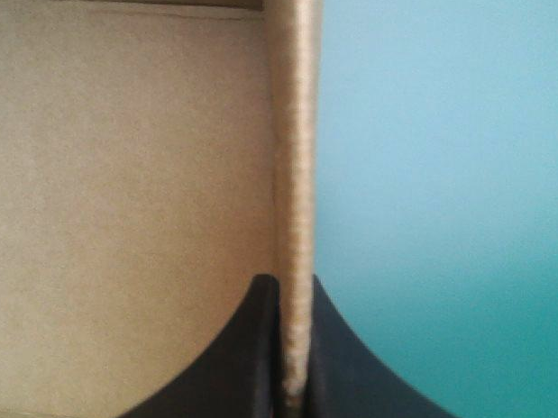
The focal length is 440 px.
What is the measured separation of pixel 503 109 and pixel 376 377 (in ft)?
0.65

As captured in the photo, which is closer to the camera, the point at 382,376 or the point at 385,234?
the point at 382,376

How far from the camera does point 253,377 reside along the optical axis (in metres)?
0.07

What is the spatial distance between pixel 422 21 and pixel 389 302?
144 millimetres

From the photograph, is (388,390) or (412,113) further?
(412,113)

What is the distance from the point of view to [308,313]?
96mm

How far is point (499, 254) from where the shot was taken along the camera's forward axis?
0.24 metres

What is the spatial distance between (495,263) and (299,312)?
7.12 inches

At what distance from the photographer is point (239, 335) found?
8.8 centimetres

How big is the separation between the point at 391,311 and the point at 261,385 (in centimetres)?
17.9

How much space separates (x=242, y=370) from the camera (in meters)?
0.08

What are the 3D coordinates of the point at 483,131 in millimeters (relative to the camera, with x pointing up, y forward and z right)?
(40, 228, 105)

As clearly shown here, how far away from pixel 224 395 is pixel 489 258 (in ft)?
0.69

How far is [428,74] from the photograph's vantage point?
8.68 inches

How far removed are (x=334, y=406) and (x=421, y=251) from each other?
186mm

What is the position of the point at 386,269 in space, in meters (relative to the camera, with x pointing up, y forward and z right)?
(-0.032, 0.237, 0.057)

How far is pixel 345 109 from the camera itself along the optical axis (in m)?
0.22

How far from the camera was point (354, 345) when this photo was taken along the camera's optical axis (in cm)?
8.6

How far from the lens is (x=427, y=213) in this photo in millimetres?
233

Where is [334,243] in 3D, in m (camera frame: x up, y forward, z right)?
(-0.018, 0.232, 0.029)

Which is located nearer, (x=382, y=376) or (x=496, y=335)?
(x=382, y=376)
